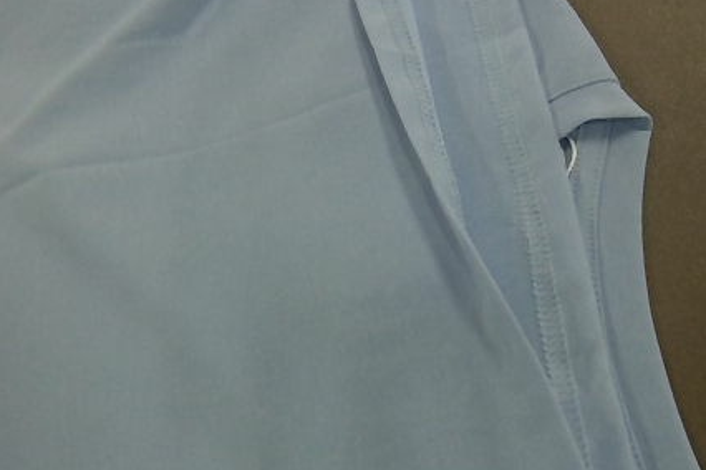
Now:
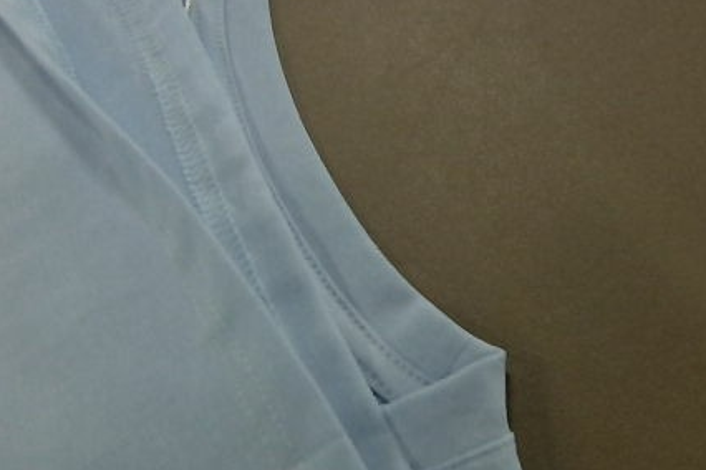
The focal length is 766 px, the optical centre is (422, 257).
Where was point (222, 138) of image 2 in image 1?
[581, 316]
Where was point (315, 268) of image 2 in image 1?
[640, 468]
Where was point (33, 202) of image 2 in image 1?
[406, 316]
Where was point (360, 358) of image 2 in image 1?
out of view
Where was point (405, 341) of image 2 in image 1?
out of view
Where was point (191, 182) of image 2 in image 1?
[546, 349]
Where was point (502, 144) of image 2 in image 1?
out of view
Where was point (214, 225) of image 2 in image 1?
[559, 398]
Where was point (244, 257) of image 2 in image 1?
[581, 438]
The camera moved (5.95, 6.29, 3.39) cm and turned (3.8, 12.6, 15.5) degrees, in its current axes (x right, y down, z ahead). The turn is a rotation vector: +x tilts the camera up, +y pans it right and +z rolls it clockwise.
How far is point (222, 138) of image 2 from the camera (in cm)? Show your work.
Same point in image 1: (581, 316)
Lens distortion: small
With the camera's turn undone = (581, 316) rotated by (-3.8, -12.6, -15.5) degrees = (429, 344)
Disparity in x = 429 - 222 = 207 px
Pixels from centre = 429 - 422 = 7 px
Depth = (focal length * move right - pixels from centre * move ahead) / disparity = (766 * 5.95 - 7 * 3.39) / 207 = (4557.7 - 23.73) / 207 = 4533.97 / 207 = 21.9 cm
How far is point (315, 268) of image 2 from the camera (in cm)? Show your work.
Same point in image 1: (640, 468)
Lens distortion: small
With the camera's turn undone = (640, 468) rotated by (-3.8, -12.6, -15.5) degrees = (523, 470)
Disparity in x = 523 - 315 = 208 px
Pixels from centre = 523 - 422 = 101 px
Depth = (focal length * move right - pixels from centre * move ahead) / disparity = (766 * 5.95 - 101 * 3.39) / 208 = (4557.7 - 342.39) / 208 = 4215.31 / 208 = 20.3 cm
